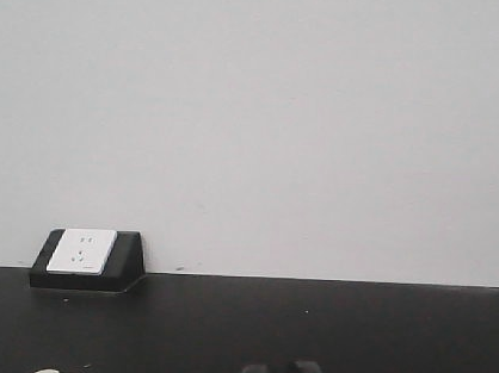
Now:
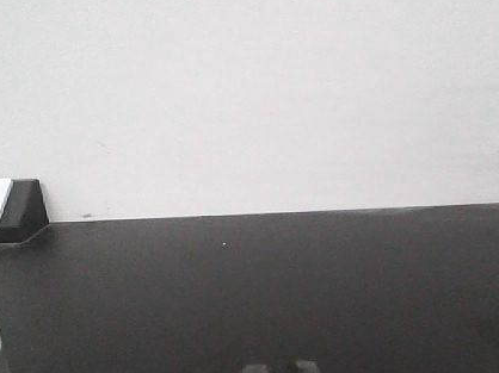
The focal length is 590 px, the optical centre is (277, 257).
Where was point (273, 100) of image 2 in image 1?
[367, 174]
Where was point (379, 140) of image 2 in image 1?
[469, 218]
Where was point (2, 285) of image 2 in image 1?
[102, 336]
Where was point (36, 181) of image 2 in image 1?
[137, 234]
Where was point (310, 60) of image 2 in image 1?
[407, 139]
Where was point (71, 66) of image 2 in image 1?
[180, 132]
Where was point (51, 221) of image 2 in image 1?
[148, 271]
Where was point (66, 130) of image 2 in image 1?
[169, 189]
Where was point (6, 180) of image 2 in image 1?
[111, 232]
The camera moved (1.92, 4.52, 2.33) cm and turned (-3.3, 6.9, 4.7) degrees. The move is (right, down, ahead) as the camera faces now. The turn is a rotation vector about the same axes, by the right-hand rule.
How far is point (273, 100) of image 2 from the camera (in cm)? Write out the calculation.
Match in image 1: (367, 174)
Lens distortion: small
With the camera's turn undone = (367, 174) rotated by (3.3, -6.9, -4.7) degrees = (287, 136)
Parallax in y = 136 - 100 = 36 px
Pixels from centre = 136 - 257 = -121 px
Depth = (focal length * move down - pixels from centre * move ahead) / parallax = (590 * 4.52 - (-121) * 2.33) / 36 = (2666.8 - (-281.93)) / 36 = 2948.73 / 36 = 81.9 cm
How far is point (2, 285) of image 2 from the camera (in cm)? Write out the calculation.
Match in image 1: (102, 336)
Lens distortion: small
With the camera's turn undone = (102, 336) rotated by (3.3, -6.9, -4.7) degrees = (29, 322)
Parallax in y = 322 - 285 = 37 px
Pixels from centre = 322 - 257 = 65 px
Depth = (focal length * move down - pixels from centre * move ahead) / parallax = (590 * 4.52 - 65 * 2.33) / 37 = (2666.8 - 151.45) / 37 = 2515.35 / 37 = 68.0 cm
